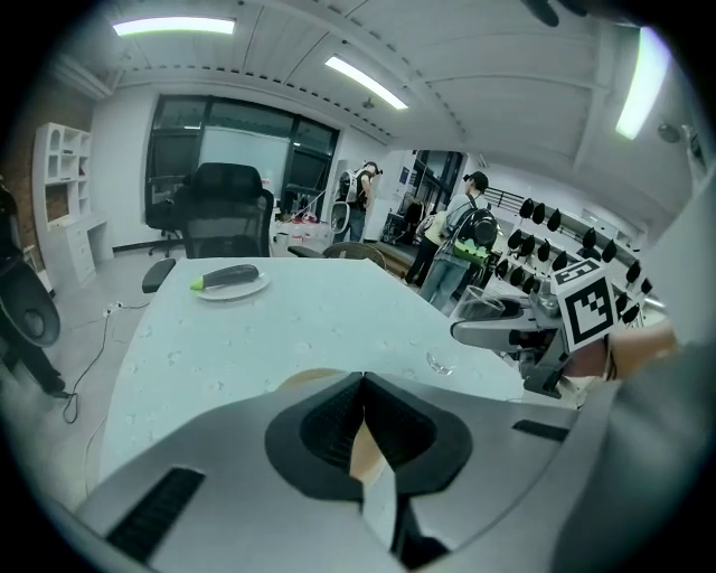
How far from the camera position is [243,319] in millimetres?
271

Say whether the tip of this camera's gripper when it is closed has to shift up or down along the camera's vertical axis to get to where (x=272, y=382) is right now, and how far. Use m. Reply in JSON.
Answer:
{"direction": "down", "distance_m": 0.072}

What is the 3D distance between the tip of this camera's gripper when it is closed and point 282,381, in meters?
0.16

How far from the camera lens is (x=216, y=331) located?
0.23 m

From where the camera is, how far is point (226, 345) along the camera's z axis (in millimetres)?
215

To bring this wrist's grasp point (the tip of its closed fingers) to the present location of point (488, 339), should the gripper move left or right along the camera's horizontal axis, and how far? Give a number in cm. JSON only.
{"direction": "right", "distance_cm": 13.4}

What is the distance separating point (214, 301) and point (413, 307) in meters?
0.49

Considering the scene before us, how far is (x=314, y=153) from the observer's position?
283.5 cm

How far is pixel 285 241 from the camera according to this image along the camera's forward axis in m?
2.88

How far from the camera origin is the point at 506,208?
4684 mm

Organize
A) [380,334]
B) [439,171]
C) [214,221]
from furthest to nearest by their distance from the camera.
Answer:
[439,171] > [214,221] > [380,334]

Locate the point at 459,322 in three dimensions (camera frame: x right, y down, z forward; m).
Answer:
(0.120, 0.042, 0.187)

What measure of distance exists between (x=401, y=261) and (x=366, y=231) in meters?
1.16

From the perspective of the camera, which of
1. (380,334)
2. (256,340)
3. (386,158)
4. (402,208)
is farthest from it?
(402,208)

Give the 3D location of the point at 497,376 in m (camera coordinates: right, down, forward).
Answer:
(0.302, 0.195, 0.288)

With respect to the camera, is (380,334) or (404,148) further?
(404,148)

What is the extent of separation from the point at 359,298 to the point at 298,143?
3.73m

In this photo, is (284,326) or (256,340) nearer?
(256,340)

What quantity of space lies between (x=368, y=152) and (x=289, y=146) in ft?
5.52

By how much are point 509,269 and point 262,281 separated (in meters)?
2.32

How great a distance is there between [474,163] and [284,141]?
6.75m

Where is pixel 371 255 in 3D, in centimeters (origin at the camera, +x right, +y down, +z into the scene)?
(9.7, -27.4, 138.9)

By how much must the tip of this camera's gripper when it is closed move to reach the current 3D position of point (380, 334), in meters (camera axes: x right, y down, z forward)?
(0.035, 0.041, 0.233)

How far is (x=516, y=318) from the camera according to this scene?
0.493 feet

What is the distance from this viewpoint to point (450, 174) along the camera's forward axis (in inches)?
201.68

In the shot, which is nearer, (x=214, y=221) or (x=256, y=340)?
(x=256, y=340)

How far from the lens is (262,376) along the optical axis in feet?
0.64
